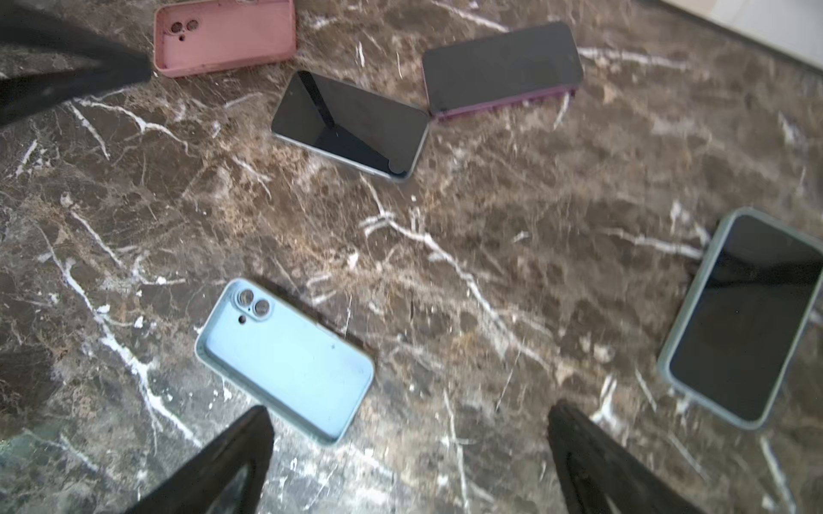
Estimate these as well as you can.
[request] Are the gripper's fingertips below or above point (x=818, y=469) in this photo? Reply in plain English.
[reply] The gripper's fingertips appear above point (x=818, y=469) in the photo.
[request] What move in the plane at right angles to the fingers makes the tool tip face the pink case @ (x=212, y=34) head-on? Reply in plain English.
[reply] Needs 21.1 cm to the left and 14.7 cm up to point at the pink case @ (x=212, y=34).
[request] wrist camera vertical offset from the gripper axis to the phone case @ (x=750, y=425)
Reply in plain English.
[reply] Just 11.4 cm down.
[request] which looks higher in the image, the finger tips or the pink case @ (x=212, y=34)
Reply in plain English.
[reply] In the image, the pink case @ (x=212, y=34) appears higher than the finger tips.
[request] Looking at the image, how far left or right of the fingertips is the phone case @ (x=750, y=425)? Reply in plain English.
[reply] Just about 25.3 cm to the right.
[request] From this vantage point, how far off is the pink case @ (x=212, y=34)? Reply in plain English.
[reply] Estimated at 31.0 cm.
